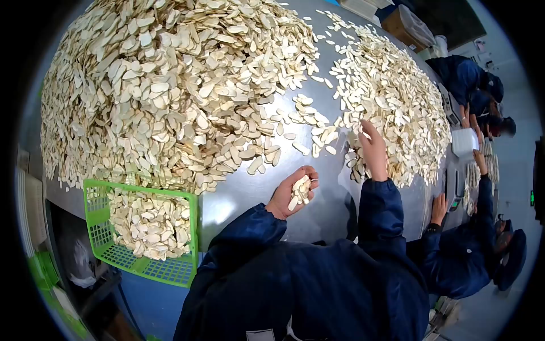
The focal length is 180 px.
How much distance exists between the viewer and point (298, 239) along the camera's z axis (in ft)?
1.453

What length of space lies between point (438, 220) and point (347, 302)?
2.406ft

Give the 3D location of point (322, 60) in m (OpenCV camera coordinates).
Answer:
(0.132, -0.392, 0.461)

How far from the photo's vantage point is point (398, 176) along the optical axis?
0.490 m

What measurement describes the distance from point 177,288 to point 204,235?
0.511ft

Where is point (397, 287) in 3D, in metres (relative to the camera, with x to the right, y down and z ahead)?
(0.154, 0.142, 0.161)

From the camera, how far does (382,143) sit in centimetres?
35.4

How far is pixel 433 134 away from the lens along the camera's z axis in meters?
0.451

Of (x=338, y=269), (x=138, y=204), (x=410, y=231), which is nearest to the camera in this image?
(x=338, y=269)

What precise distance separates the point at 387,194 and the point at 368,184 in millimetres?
56

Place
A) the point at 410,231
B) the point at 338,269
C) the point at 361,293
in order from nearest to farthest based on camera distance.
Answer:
the point at 361,293, the point at 338,269, the point at 410,231

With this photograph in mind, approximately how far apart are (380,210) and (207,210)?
0.408m

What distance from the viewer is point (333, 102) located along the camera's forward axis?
1.530 feet

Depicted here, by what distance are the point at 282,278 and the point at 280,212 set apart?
0.170 metres

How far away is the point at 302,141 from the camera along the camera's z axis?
0.442 meters

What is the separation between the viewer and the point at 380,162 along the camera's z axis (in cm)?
35.4

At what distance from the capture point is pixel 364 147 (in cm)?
37.3

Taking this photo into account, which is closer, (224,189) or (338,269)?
(338,269)

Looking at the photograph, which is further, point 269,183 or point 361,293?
point 269,183

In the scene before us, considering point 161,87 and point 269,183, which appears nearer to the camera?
point 161,87

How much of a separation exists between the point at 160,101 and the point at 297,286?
1.171ft

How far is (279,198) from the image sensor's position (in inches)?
14.90

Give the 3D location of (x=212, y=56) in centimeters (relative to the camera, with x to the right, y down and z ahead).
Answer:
(-14.1, -25.4, 26.9)
